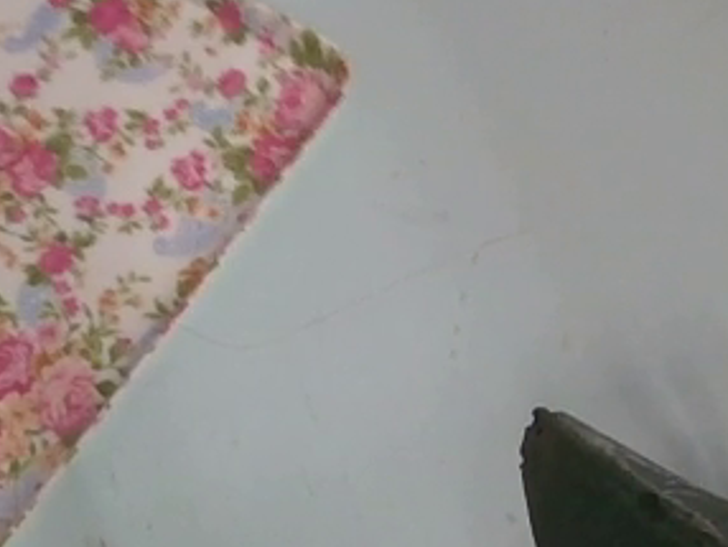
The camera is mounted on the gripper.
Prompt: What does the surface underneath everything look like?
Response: Pale bluish-white, with faint marks

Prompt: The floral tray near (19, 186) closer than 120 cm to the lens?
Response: yes

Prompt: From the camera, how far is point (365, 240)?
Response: approx. 45.4 cm

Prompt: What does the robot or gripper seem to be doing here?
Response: It isn't clear, but the gripper is over a pale surface near a flowery item and isn't visibly holding anything.

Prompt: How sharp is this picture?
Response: Rather soft and slightly blurry

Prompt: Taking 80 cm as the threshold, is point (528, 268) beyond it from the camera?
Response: no

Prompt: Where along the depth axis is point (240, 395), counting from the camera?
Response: approx. 43.0 cm

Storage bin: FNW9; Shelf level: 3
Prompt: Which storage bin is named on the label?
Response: FNW9

